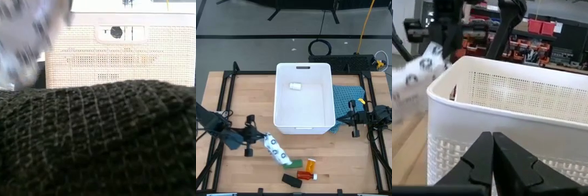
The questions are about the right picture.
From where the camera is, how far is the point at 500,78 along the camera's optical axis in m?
0.414

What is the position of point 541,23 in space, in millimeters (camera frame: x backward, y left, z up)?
(-2266, -509, 748)

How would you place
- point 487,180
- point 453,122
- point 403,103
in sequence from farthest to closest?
point 403,103 → point 453,122 → point 487,180

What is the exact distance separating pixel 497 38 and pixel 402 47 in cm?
31.8

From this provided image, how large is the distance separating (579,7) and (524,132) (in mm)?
5019

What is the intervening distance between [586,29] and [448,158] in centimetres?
455.0

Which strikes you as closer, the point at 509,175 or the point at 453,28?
the point at 509,175

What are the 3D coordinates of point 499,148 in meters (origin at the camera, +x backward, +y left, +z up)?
(-0.085, -0.004, -0.019)

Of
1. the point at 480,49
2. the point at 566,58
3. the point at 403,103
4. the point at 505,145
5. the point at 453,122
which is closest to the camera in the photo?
the point at 505,145

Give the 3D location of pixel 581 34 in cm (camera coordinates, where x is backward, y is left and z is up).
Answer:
(-417.6, -165.1, 116.2)

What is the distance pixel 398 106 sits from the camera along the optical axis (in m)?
0.393

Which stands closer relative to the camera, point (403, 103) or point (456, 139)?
point (456, 139)

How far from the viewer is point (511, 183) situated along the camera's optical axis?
0.071 meters

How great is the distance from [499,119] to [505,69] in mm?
276

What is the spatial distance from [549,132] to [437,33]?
36.5cm

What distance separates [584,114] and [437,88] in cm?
33.0

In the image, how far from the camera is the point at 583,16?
4.520 meters

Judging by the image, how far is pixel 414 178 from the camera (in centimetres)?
37.6

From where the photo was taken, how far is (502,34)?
752mm

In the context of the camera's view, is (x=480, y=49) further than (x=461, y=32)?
Yes

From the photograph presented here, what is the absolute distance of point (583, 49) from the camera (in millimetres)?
4188

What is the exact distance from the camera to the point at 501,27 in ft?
2.481

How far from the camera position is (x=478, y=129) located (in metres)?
0.146
